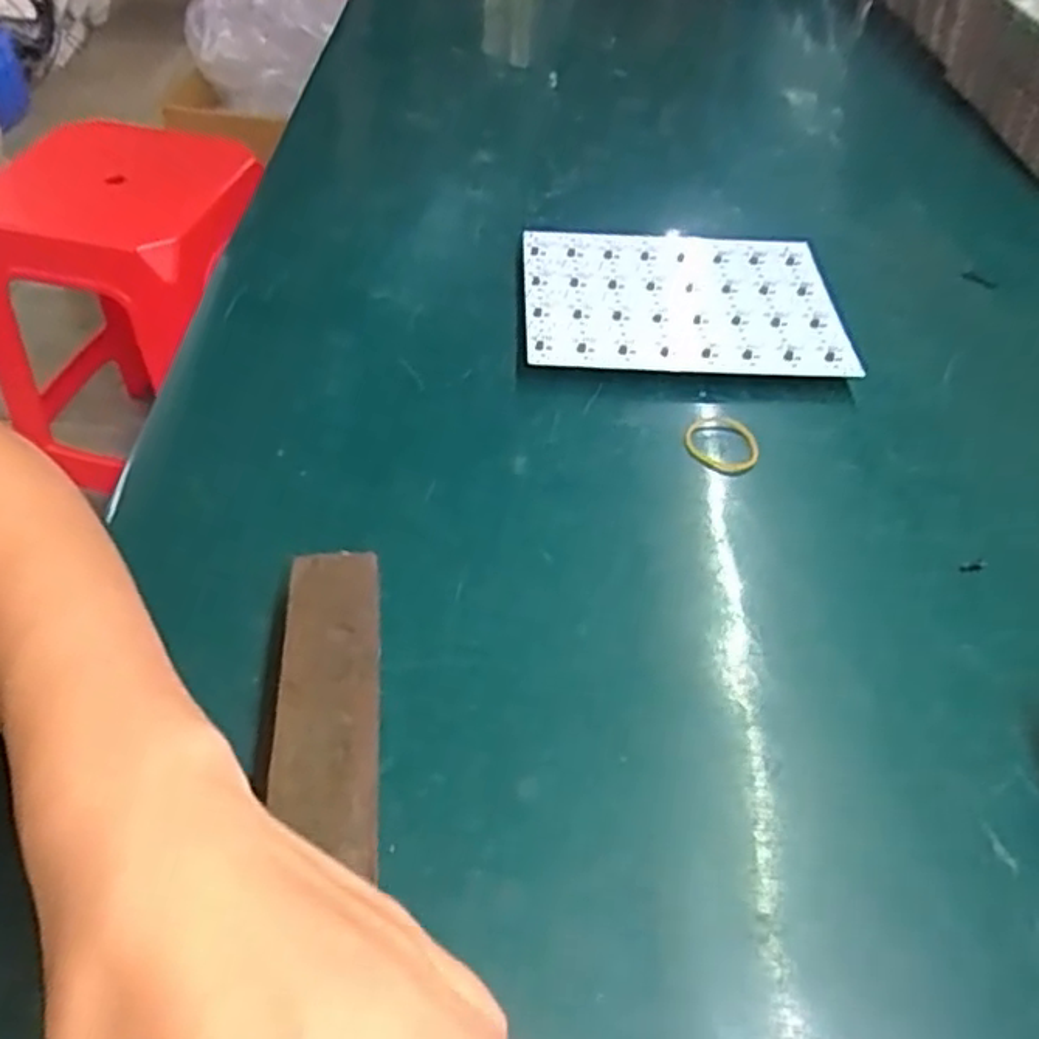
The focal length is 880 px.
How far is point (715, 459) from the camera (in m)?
0.405
